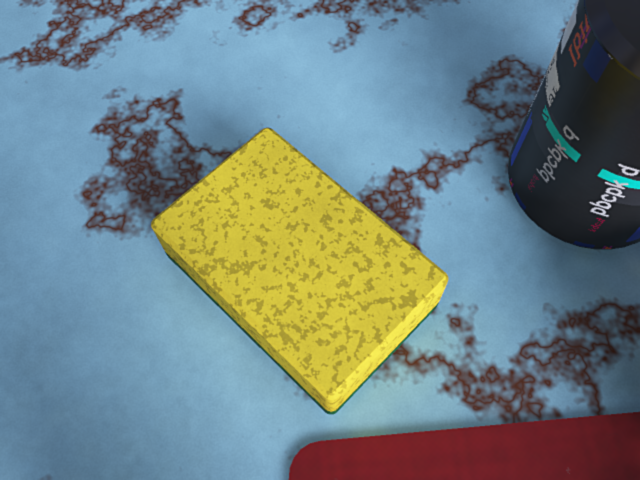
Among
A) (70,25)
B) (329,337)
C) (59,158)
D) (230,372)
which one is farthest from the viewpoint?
(70,25)

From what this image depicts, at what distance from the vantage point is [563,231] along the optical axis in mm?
280

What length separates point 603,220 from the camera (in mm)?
262

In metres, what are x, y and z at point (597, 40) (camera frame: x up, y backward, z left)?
(0.063, -0.205, -0.087)

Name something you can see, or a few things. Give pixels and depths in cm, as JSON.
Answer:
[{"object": "sponge", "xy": [300, 266], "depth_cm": 25.3}]

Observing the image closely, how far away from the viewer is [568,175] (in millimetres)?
252

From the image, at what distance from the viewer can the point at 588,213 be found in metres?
0.26

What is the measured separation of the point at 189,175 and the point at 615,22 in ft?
0.62

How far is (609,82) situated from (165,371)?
0.645 feet

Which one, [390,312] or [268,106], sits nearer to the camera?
[390,312]

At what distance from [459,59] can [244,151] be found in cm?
13.2

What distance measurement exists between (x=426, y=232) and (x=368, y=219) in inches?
1.69

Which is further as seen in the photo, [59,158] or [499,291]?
[59,158]

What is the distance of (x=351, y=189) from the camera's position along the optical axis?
0.997 feet

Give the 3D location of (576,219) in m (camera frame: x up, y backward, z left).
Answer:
(0.008, -0.269, -0.106)

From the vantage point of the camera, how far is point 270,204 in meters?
0.27

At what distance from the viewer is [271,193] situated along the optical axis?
10.54 inches

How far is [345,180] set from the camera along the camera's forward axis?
306mm
